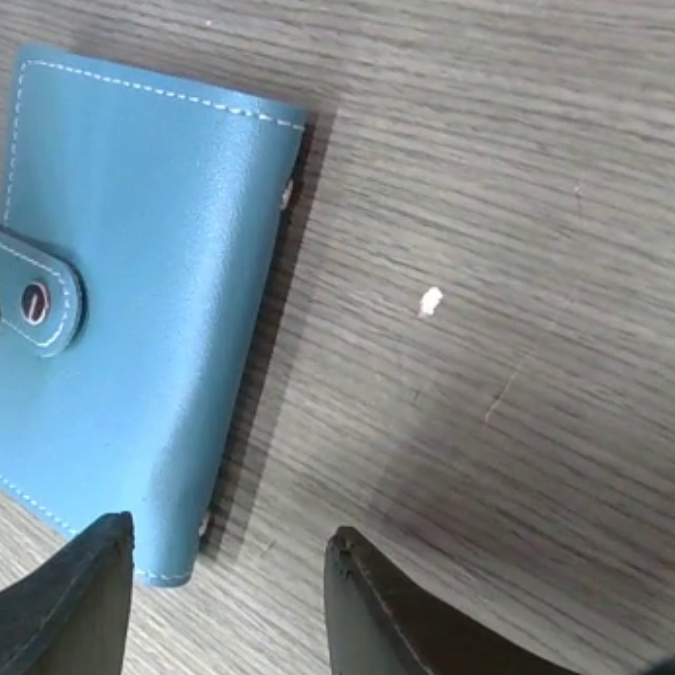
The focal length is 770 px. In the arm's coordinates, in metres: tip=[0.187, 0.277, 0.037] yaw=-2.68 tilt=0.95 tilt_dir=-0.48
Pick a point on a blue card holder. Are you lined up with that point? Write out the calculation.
Blue card holder: pixel (129, 244)
Spot straight below the gripper: (290, 518)
Offset right in the picture: about -0.023 m
Offset up in the picture: about 0.056 m
Picture right, in the arm's axes = (cos(yaw), sin(yaw)) = (cos(-2.68), sin(-2.68)) = (-0.895, -0.445)
Picture up, in the arm's axes = (-sin(yaw), cos(yaw)) = (0.445, -0.895)
Move = offset right * picture right + offset up * picture up = -0.023 * (-0.895, -0.445) + 0.056 * (0.445, -0.895) = (0.046, -0.040) m
Goal = tip + move = (0.187, 0.277) + (0.046, -0.040) = (0.233, 0.237) m
Distance to move = sqrt(0.046^2 + (-0.040)^2) = 0.061 m
Lined up (within 0.02 m)? 0.061 >= 0.02, so no
